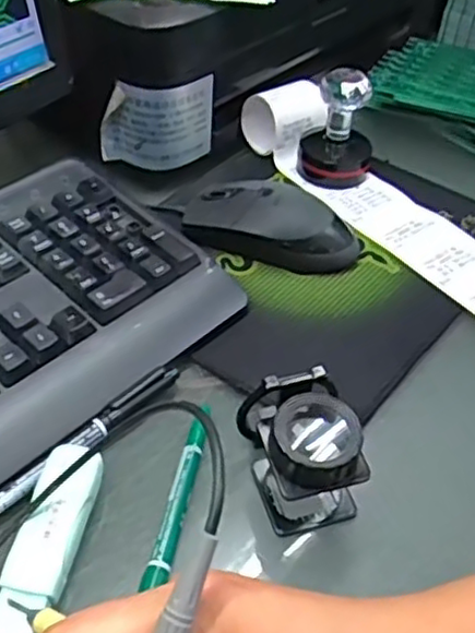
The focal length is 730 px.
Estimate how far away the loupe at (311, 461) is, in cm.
33.0
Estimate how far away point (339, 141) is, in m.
0.486
